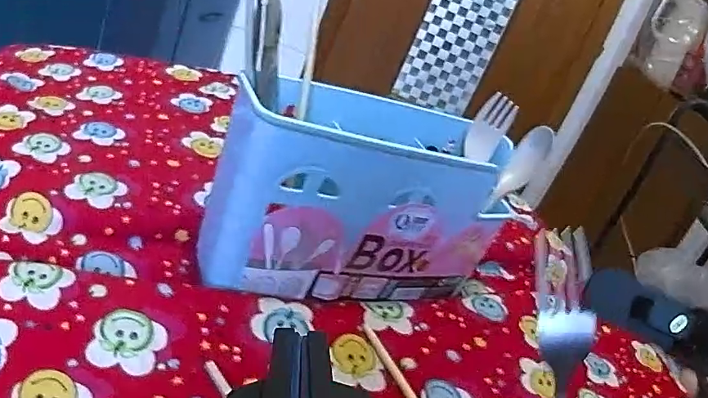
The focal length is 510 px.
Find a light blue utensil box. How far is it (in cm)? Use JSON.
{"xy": [350, 200], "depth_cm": 26.0}
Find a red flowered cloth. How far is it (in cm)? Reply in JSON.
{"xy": [32, 325], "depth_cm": 20.8}
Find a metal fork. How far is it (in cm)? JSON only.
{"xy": [495, 115], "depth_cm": 33.0}
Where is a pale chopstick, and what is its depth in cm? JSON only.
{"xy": [409, 392], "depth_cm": 25.3}
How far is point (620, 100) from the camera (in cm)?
120.8
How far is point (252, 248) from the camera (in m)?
0.27
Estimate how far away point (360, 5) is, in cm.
152.1
